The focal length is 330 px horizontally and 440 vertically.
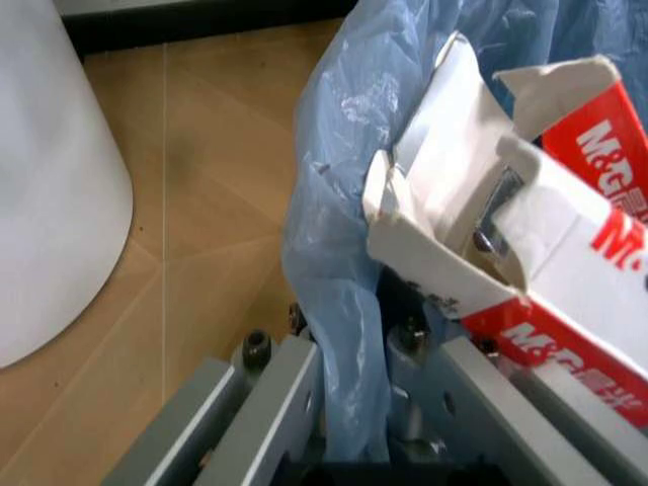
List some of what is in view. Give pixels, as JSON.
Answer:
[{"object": "blue bag", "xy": [344, 233]}, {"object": "red-and-white carton", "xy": [566, 263]}]

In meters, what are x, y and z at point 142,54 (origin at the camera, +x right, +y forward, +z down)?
(-0.394, 0.716, -0.315)

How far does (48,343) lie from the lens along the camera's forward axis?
44.8 cm

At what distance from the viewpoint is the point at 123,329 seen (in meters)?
0.460

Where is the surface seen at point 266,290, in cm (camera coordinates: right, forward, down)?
(-8.2, 49.5, 5.1)

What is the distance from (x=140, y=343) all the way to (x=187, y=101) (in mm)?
380

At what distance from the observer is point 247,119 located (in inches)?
25.35

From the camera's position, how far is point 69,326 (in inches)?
18.07

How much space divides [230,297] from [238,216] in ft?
0.370

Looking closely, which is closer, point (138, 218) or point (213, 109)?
point (138, 218)

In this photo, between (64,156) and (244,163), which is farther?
(244,163)

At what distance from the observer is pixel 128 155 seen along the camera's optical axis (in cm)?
59.4

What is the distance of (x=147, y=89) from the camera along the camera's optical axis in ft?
2.195

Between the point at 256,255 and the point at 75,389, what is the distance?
0.890ft

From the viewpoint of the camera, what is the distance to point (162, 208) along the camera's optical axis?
54.9 cm

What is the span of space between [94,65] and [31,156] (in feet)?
1.515

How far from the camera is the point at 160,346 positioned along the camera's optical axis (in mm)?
453

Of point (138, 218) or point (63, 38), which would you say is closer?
point (63, 38)
